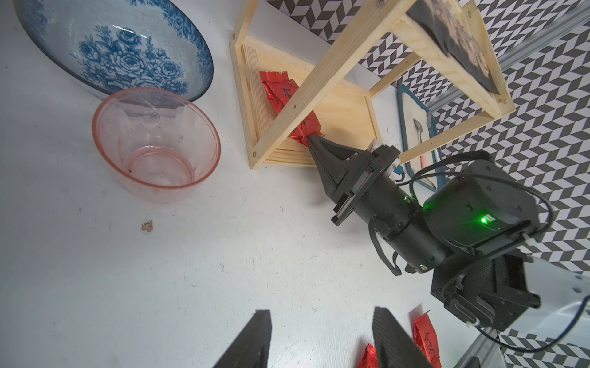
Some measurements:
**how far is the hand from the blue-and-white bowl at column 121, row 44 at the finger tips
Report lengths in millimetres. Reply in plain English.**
Straight-line range from the fingertips to the blue-and-white bowl at column 121, row 44: 286 mm.

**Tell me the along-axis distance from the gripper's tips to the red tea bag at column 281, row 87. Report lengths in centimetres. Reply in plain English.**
The axial distance from the jaws to the red tea bag at column 281, row 87 is 25.7 cm.

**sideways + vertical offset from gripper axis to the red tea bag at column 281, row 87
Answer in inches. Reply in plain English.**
To line the gripper up with the red tea bag at column 281, row 87 in its own frame, it should move 1.6 in left and 3.4 in up.

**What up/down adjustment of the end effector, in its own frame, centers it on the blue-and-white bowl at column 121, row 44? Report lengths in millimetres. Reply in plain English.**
The TCP, moving up or down in the gripper's frame to center on the blue-and-white bowl at column 121, row 44, needs to go 122 mm up.

